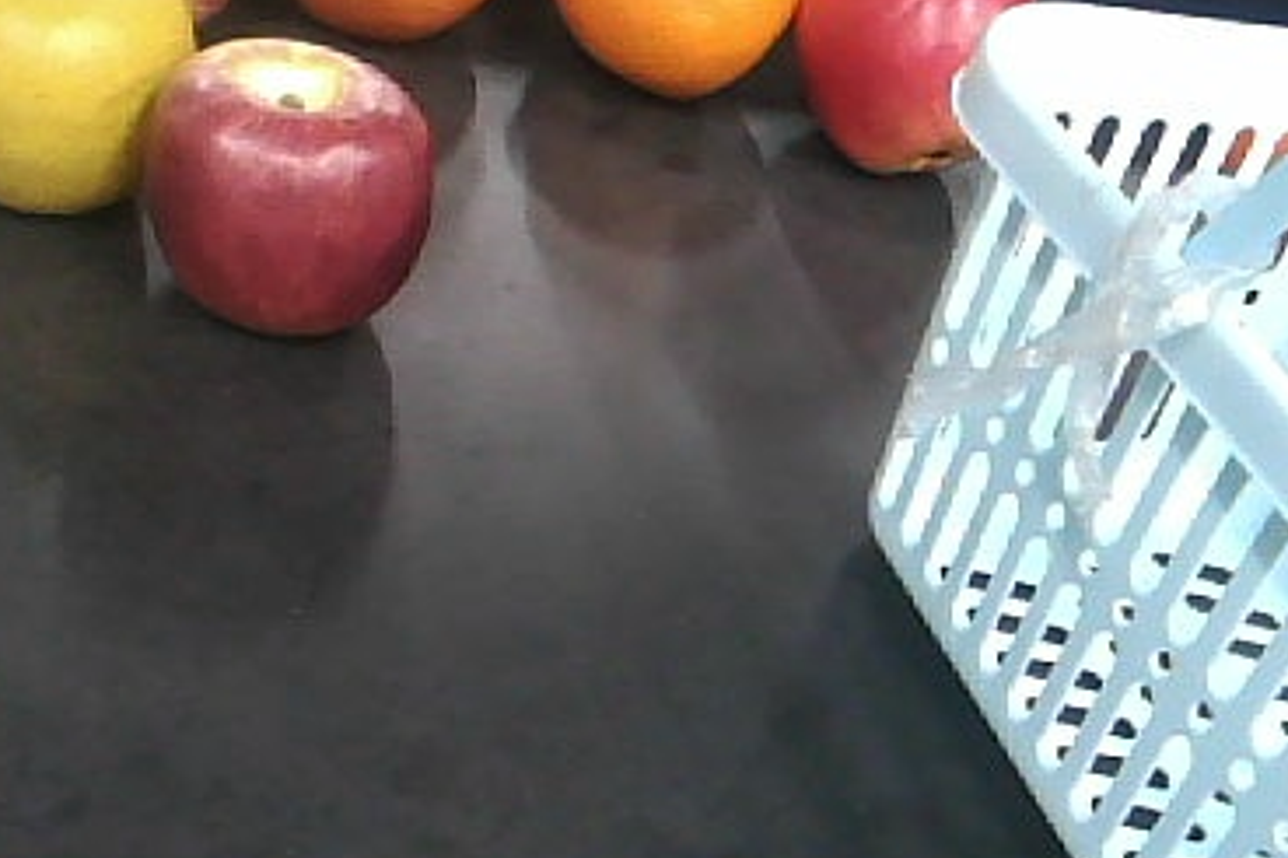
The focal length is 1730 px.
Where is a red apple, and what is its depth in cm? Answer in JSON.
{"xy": [288, 159], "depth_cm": 46.5}
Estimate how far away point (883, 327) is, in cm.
61.8
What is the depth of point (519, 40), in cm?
69.5
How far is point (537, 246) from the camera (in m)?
0.589
